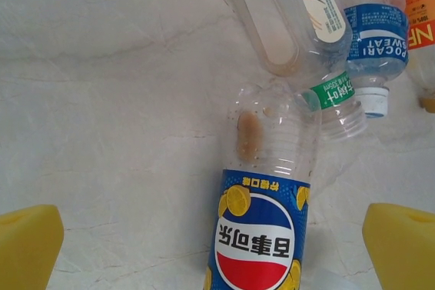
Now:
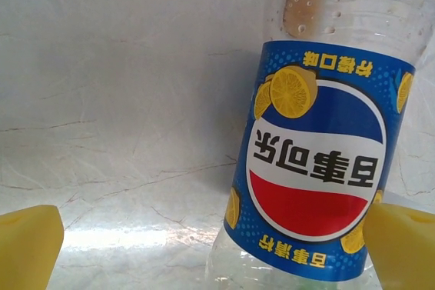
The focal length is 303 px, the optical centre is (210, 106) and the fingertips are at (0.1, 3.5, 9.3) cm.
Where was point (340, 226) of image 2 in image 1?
[271, 284]
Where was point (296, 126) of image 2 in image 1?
[241, 221]
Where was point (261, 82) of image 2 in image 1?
[222, 194]
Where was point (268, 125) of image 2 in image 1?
[226, 221]
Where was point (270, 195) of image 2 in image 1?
[228, 266]
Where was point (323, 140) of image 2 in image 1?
[256, 228]
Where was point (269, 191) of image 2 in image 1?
[228, 264]
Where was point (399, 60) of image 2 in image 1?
[293, 180]
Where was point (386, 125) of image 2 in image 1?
[292, 218]
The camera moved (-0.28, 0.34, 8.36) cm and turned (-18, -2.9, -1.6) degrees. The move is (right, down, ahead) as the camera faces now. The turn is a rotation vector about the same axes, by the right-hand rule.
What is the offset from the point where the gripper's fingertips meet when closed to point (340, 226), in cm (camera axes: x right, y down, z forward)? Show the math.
Same point in image 1: (271, 284)
Lens distortion: small
With the camera's turn undone = (271, 284) rotated by (18, 2.9, 1.6) degrees = (276, 175)
Shift in x = 276 - 340 = -64 px
Pixels from centre = 276 - 210 = 66 px
Depth = (focal length * move right - pixels from centre * move ahead) / shift = (303 * (-0.28) - 66 * 8.36) / (-64) = (-84.84 - 551.76) / (-64) = -636.6 / (-64) = 9.9 cm
Right of the camera = (x - centre x) * depth / focal length = (340 - 210) * 9.9 / 303 = 4.2 cm
Down from the camera = (y - centre y) * depth / focal length = (226 - 106) * 9.9 / 303 = 3.9 cm
Offset = (right, down, depth) - fingertips = (4.2, 3.9, 9.9) - (0.1, 3.5, 9.3) = (4.1, 0.4, 0.6) cm
Would closing now pinch that exact spot? maybe
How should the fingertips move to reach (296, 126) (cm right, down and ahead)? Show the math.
Same point in image 1: (241, 221)
Lens distortion: small
With the camera's turn undone = (241, 221) rotated by (18, 2.9, 1.6) degrees = (252, 122)
Shift in x = 252 - 296 = -44 px
Pixels from centre = 252 - 210 = 42 px
Depth = (focal length * move right - pixels from centre * move ahead) / shift = (303 * (-0.28) - 42 * 8.36) / (-44) = (-84.84 - 351.12) / (-44) = -435.96 / (-44) = 9.9 cm
Right of the camera = (x - centre x) * depth / focal length = (296 - 210) * 9.9 / 303 = 2.8 cm
Down from the camera = (y - centre y) * depth / focal length = (126 - 106) * 9.9 / 303 = 0.7 cm
Offset = (right, down, depth) - fingertips = (2.8, 0.7, 9.9) - (0.1, 3.5, 9.3) = (2.7, -2.8, 0.6) cm
Would closing now pinch that exact spot? no
